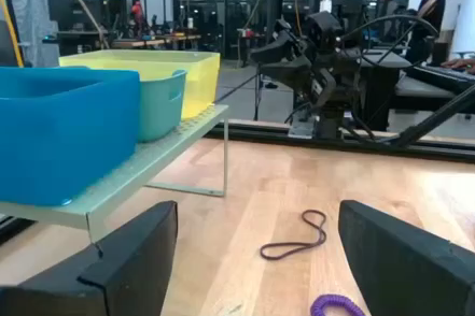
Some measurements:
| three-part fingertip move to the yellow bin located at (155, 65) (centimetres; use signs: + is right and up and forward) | -9.2, +1.2, +30.8 |
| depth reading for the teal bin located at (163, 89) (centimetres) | 32.2 |
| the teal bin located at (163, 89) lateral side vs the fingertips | left |
